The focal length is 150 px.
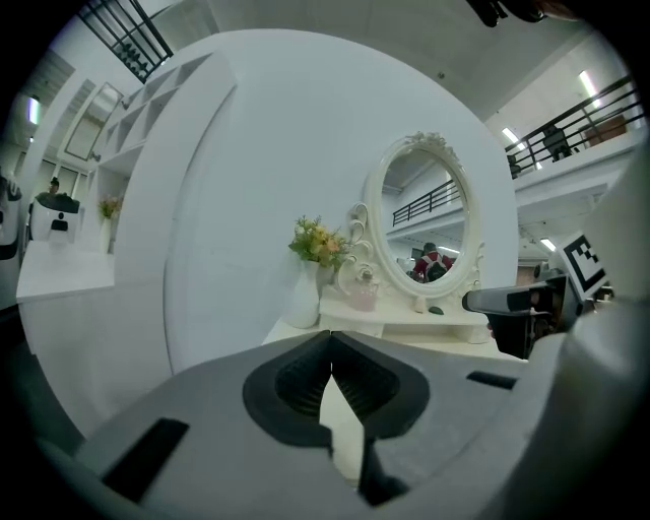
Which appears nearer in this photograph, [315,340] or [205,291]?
[315,340]

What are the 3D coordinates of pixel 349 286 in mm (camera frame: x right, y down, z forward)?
(75, 90, 483)

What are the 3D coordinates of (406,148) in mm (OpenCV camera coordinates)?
(321, -442, 494)

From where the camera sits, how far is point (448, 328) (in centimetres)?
47.8

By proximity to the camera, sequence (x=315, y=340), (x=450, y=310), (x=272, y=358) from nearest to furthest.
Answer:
(x=272, y=358)
(x=315, y=340)
(x=450, y=310)

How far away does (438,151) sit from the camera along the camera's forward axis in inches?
19.78

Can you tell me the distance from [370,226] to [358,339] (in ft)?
1.44

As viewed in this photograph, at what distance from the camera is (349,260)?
486 mm

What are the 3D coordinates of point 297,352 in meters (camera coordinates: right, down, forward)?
(-0.016, 0.051, 0.074)

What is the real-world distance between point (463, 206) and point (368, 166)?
1.602ft

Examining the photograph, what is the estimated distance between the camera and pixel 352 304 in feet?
1.37

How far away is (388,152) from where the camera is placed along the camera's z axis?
0.49 meters

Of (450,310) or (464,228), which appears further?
(464,228)

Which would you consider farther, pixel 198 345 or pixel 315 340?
pixel 198 345

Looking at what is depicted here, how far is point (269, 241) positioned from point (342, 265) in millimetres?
267

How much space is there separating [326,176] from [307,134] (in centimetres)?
22.0

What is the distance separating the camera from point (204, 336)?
505 mm

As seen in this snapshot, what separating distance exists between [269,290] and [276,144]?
57.8 centimetres

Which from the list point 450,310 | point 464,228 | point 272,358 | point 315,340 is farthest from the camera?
point 464,228

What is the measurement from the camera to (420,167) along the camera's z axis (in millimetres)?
544

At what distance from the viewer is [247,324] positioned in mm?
511

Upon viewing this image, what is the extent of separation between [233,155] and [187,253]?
45.2 cm

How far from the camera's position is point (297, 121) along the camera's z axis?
1.722 feet
